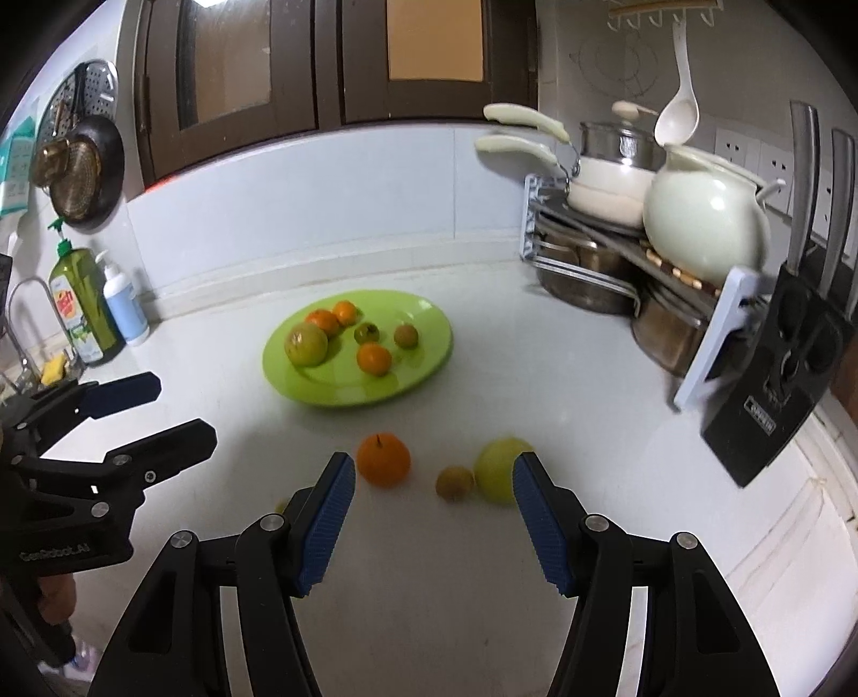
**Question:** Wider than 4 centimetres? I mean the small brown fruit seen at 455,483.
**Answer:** no

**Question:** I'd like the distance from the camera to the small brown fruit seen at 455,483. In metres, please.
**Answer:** about 0.223 metres

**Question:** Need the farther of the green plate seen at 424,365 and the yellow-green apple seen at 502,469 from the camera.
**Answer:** the green plate

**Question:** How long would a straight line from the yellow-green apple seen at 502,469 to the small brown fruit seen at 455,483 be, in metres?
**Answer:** about 0.035 metres

